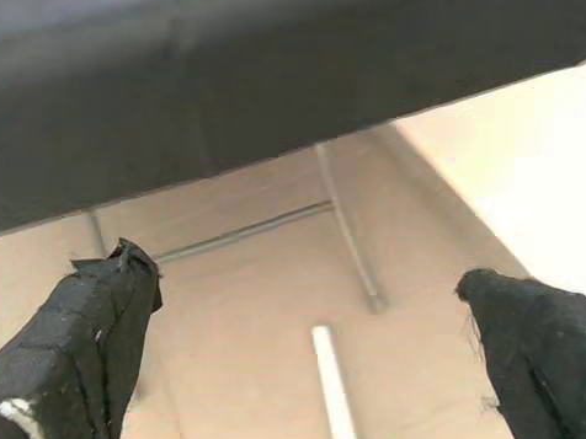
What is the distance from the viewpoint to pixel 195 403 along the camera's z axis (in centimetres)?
84.1

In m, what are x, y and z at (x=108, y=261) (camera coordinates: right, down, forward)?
(-0.033, 0.008, 0.089)

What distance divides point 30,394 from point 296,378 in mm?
832

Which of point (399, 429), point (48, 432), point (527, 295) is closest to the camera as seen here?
point (48, 432)

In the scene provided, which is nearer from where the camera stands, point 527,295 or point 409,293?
point 527,295

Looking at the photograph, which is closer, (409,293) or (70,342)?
(70,342)

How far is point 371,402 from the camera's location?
822mm

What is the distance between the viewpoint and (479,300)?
9.9 cm

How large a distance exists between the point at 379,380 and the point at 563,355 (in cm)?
81.3

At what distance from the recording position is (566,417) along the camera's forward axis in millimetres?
71

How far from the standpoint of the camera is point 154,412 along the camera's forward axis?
0.836m

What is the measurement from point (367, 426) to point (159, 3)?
2.434 ft

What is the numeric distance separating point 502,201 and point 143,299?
2.912 ft

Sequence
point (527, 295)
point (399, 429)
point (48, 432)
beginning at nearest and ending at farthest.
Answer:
point (48, 432) < point (527, 295) < point (399, 429)

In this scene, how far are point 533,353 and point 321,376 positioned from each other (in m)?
0.809

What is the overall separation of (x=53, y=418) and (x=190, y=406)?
33.17 inches

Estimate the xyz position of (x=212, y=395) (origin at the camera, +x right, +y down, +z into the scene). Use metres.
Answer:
(-0.137, 0.299, 0.845)

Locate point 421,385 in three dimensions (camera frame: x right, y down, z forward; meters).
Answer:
(0.212, 0.274, 0.829)

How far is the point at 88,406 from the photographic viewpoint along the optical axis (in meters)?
0.069

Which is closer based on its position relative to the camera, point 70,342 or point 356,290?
point 70,342

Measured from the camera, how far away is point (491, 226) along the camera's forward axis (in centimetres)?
94.5

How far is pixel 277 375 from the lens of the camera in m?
0.855

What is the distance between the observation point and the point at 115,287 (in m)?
0.081
